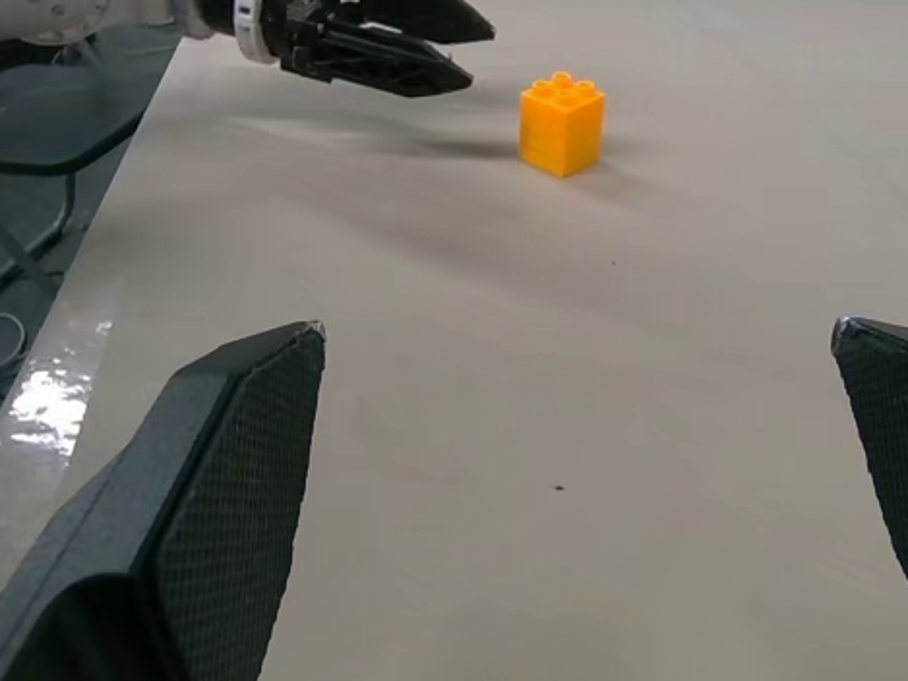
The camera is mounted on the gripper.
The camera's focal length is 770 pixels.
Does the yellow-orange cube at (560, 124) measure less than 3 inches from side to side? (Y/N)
Y
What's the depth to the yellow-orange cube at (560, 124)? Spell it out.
fourteen inches
